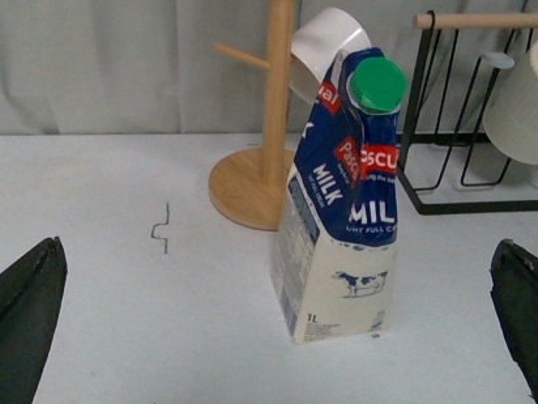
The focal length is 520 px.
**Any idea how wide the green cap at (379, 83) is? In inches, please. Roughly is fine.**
In reality, the green cap at (379, 83) is 1 inch wide.

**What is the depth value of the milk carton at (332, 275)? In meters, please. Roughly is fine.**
From the viewpoint of this photo, the milk carton at (332, 275) is 0.32 meters away.

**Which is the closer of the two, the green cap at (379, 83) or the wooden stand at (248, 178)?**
Between the green cap at (379, 83) and the wooden stand at (248, 178), the one closer to the camera is the green cap.

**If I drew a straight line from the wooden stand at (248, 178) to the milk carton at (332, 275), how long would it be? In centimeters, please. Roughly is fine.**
The actual distance between the wooden stand at (248, 178) and the milk carton at (332, 275) is close to 21 centimeters.

